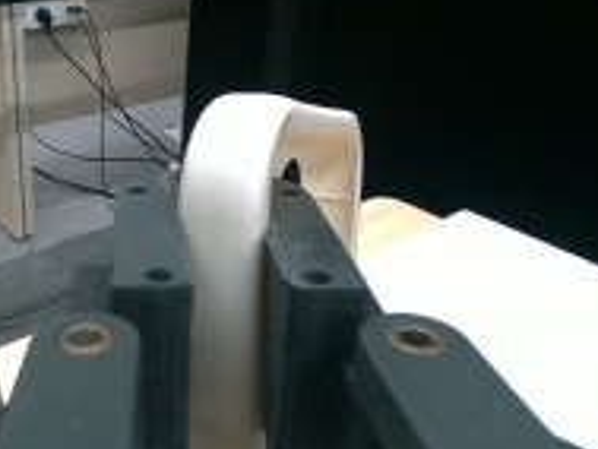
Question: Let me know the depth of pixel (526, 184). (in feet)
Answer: Around 4.3 feet.

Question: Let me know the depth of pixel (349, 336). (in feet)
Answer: Around 0.3 feet.

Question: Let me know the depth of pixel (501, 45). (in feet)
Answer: Around 4.2 feet.

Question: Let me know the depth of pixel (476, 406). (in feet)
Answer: Around 0.2 feet.

